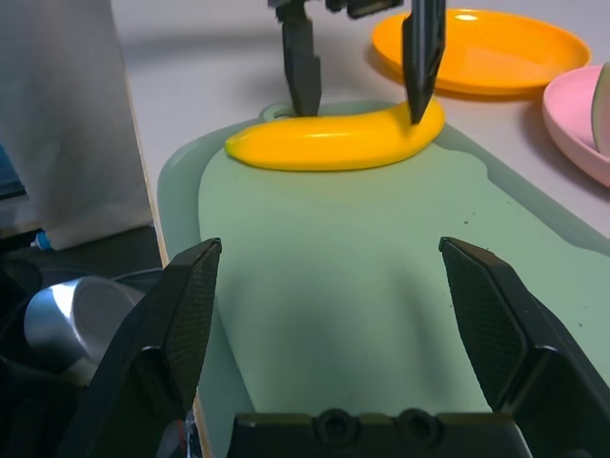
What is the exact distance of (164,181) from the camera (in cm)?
25.7

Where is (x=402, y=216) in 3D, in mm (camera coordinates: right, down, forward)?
(63, -8, 229)

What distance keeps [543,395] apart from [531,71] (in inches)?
14.59

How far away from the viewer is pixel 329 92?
346 mm

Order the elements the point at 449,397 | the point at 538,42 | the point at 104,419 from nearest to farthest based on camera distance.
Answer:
1. the point at 104,419
2. the point at 449,397
3. the point at 538,42

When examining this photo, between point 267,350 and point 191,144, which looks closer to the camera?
point 267,350

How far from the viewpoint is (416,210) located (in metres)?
0.23

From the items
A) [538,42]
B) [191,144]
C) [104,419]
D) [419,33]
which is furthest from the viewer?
[538,42]

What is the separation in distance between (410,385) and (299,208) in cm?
12.3

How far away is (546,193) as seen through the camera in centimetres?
24.0

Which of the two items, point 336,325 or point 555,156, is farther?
point 555,156

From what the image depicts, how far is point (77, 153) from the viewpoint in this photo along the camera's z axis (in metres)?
1.25

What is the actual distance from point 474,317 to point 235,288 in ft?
0.41

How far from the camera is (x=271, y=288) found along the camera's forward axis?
196 mm

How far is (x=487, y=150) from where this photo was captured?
277 millimetres

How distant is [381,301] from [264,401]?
0.239 feet

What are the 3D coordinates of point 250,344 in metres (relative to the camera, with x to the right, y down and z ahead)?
(-0.023, 0.054, 0.174)

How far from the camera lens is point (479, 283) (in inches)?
3.97

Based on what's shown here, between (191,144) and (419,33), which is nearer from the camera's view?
(419,33)

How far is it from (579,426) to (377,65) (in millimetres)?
376

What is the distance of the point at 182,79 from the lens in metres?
0.36

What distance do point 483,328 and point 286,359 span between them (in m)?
0.10

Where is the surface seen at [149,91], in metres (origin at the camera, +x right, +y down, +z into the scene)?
(-0.140, -0.128, 0.346)
